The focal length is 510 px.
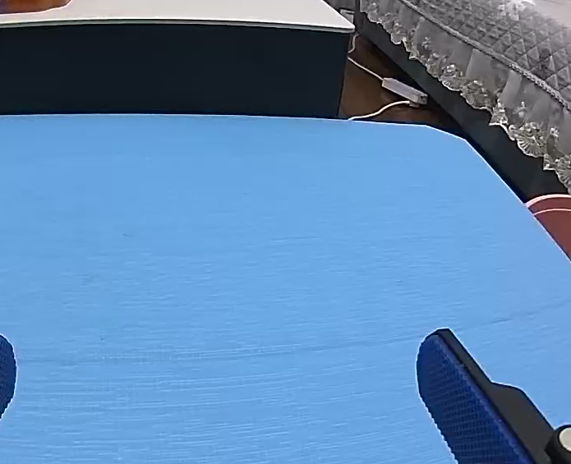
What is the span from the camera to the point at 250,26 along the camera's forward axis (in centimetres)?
44.6

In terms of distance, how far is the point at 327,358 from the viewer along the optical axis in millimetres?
277

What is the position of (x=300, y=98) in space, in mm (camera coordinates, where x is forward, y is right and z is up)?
(500, 16, 135)

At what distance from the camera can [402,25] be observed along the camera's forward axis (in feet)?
4.715

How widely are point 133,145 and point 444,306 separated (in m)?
0.290

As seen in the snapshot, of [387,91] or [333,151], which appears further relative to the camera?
[387,91]

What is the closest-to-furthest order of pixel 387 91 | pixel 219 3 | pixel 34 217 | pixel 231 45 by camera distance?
pixel 34 217
pixel 231 45
pixel 219 3
pixel 387 91

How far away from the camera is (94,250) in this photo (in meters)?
0.318

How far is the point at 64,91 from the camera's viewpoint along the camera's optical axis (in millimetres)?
445

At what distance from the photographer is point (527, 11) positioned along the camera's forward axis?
0.891 m

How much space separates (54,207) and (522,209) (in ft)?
1.304

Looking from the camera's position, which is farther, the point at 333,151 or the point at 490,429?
the point at 333,151

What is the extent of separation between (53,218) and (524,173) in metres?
0.915

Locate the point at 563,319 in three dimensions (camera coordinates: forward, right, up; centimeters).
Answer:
(32.0, 20.0, -6.5)

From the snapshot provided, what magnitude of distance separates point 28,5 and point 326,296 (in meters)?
0.397

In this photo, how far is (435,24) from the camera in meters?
1.244

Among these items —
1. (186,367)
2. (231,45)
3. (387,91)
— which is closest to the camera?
(186,367)

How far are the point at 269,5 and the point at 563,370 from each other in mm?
448

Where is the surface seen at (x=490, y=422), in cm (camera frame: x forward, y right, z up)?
(8.2, 3.8, -3.5)

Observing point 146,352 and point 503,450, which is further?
point 146,352

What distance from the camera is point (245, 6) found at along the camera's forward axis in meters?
0.499

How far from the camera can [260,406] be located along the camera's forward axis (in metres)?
0.246

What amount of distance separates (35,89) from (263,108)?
0.755 feet
